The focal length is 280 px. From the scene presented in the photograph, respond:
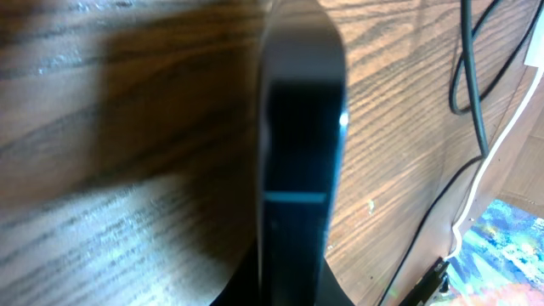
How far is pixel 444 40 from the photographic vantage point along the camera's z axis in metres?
0.185

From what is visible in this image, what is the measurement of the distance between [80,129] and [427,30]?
0.185 metres

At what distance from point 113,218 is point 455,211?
0.530 metres

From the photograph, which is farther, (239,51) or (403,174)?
(403,174)

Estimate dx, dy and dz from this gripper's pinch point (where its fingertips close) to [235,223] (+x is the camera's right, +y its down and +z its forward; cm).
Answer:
(-1.6, -0.2, 3.1)

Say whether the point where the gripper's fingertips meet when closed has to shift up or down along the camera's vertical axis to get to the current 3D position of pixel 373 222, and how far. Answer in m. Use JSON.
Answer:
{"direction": "down", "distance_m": 0.026}

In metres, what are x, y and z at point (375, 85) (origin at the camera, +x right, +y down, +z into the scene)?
(0.057, -0.038, 0.154)

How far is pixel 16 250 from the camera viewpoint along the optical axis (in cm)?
7.5

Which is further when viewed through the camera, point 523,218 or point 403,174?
point 523,218

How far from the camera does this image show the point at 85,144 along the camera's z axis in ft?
0.248

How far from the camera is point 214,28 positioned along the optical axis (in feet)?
0.278

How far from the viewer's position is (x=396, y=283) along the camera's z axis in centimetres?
39.9

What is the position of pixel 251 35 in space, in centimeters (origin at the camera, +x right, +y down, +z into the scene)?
(-0.7, -4.0, 9.4)

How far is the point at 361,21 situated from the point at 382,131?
78 mm

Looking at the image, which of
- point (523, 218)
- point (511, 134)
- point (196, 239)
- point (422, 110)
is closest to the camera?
point (196, 239)

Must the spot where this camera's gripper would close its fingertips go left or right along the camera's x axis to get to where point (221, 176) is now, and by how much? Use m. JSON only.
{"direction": "left", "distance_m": 0.019}

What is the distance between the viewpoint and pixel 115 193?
0.282ft

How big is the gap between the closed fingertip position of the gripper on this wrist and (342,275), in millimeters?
177

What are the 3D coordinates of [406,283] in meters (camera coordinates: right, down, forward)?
(0.221, 0.214, 0.452)

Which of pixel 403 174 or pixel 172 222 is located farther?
pixel 403 174

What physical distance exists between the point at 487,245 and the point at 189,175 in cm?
113.8

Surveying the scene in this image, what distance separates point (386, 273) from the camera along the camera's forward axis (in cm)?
33.9

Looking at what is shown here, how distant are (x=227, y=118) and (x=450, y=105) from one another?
22.6 cm

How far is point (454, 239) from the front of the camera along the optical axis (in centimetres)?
58.0

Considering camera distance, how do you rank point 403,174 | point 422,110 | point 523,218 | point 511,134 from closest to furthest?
1. point 422,110
2. point 403,174
3. point 511,134
4. point 523,218

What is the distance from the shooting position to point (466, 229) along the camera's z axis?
0.672 meters

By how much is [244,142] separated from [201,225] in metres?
0.039
